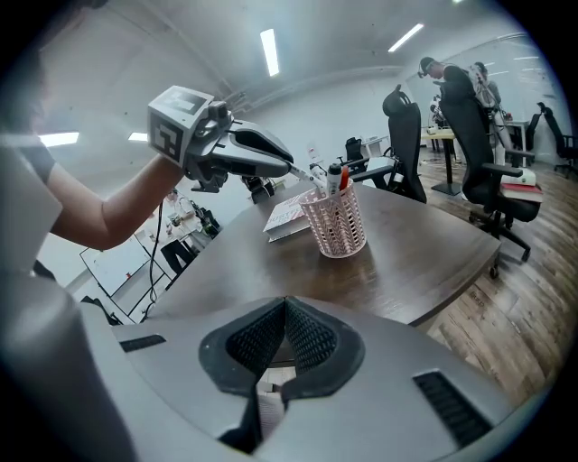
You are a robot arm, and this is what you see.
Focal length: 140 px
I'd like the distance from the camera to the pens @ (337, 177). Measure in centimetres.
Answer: 15
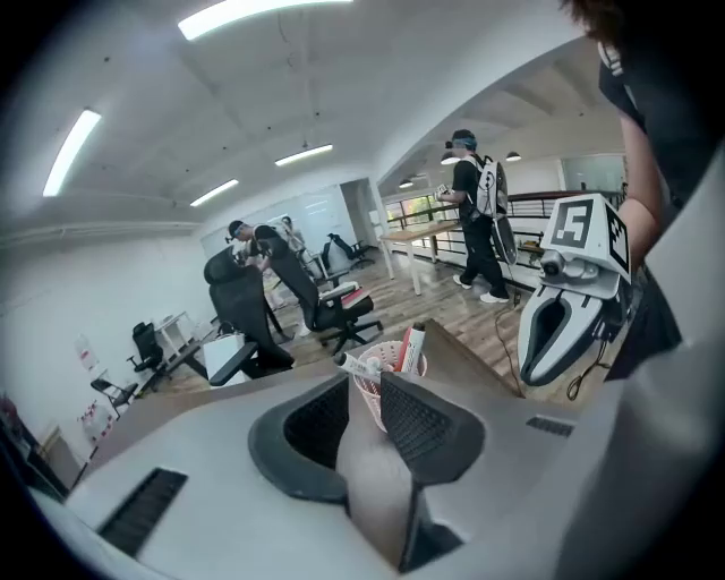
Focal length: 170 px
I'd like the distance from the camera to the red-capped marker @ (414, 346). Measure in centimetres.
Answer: 19
